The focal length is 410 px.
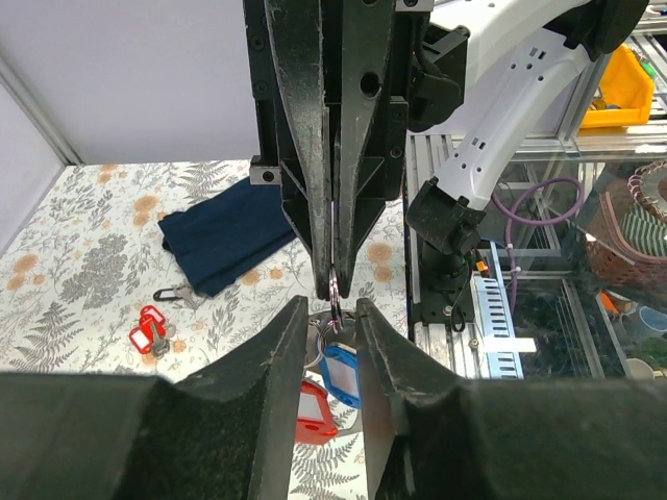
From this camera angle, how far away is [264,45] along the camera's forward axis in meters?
0.168

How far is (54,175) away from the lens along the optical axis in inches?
33.43

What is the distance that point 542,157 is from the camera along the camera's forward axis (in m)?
0.744

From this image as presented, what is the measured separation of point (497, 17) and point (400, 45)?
18.0 centimetres

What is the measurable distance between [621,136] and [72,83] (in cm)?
103.9

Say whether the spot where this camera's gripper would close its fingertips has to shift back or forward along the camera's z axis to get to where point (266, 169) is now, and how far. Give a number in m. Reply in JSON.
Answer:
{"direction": "forward", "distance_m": 0.058}

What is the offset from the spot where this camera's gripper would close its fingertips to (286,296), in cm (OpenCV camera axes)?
(-7.0, 4.2, 45.3)

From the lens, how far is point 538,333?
1.739 ft

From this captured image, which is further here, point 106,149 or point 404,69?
point 106,149

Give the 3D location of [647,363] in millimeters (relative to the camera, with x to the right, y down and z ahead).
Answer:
(384, 133, 493)

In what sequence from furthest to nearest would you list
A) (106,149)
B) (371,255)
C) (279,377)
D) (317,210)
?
(106,149), (371,255), (317,210), (279,377)

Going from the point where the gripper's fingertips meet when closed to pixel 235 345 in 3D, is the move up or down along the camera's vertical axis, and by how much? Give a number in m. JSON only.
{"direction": "down", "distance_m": 0.106}

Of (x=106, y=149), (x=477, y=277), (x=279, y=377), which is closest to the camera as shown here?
(x=279, y=377)

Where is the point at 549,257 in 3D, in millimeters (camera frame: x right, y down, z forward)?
(319, 4, 601)

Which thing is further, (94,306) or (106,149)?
(106,149)

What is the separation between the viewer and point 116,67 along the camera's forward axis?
0.726 meters

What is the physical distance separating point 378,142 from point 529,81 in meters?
0.324

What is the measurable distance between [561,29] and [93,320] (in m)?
0.705

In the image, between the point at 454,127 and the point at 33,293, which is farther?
the point at 454,127

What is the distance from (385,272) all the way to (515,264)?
0.631 feet

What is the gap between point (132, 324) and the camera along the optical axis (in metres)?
0.595

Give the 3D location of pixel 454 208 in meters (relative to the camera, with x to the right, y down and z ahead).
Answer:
(0.140, -0.055, 0.475)

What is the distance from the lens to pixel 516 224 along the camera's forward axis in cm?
64.5

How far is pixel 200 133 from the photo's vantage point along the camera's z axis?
0.827 metres

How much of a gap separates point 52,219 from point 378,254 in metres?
0.617

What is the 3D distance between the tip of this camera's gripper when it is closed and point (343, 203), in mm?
38

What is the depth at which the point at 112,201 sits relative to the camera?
77.1 centimetres
